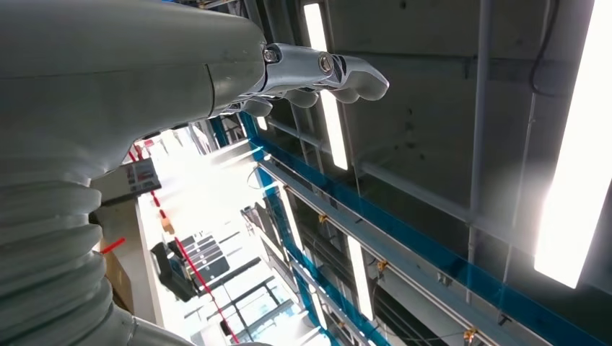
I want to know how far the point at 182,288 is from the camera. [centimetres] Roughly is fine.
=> approx. 89cm
